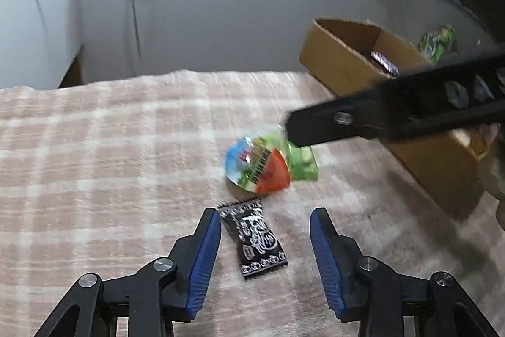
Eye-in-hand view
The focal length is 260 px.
Horizontally, relative to the pink checked cloth located at [80, 163], is the green packet located at [305, 158] left or right in the picture?

right

Against the heart-shaped colourful packet located at [256, 167], is the pink checked cloth located at [80, 163] positioned right or left in this shot?

left

Can you confirm whether the heart-shaped colourful packet located at [256, 167] is narrower than 2 centimetres? Return a boolean.

false

